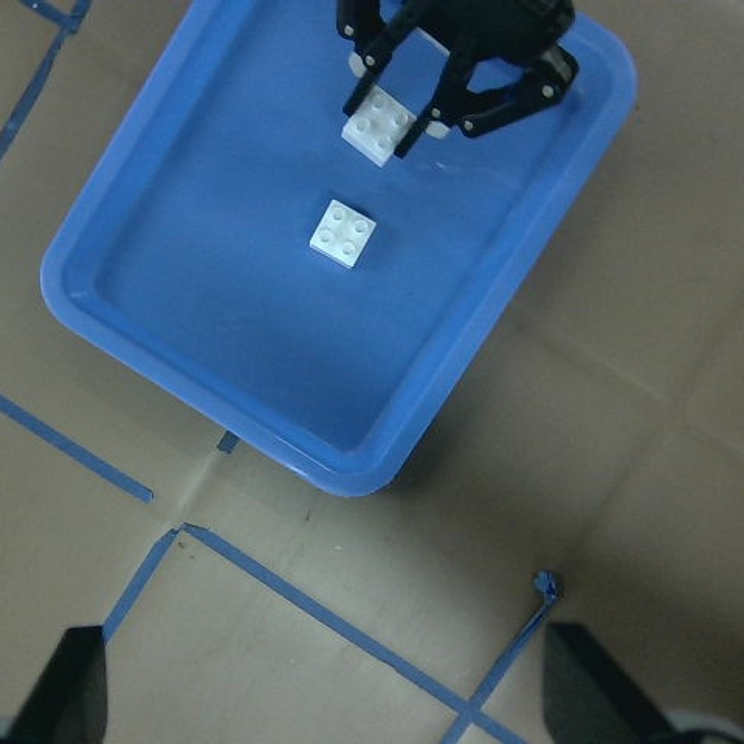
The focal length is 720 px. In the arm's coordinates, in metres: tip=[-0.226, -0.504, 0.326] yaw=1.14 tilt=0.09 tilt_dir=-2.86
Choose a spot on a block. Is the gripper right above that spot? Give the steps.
Block: at (341, 233)
Where the gripper would land: (321, 444)
Gap right in the image ≈ 0.015 m
Gap up in the image ≈ 0.139 m
Image right, in the arm's axes = (cos(yaw), sin(yaw)) = (cos(1.14), sin(1.14)) = (0.418, 0.909)
Image up, in the arm's axes = (-sin(yaw), cos(yaw)) = (-0.909, 0.418)
Move = gap right × image right + gap up × image up = 0.015 × (0.418, 0.909) + 0.139 × (-0.909, 0.418) = (-0.120, 0.072) m
New position = tip + move = (-0.226, -0.504) + (-0.120, 0.072) = (-0.346, -0.432) m
Length of the move = √((-0.120)² + 0.072²) = 0.140 m
Lined up (within 0.02 m)? 0.140 ≥ 0.02, so no
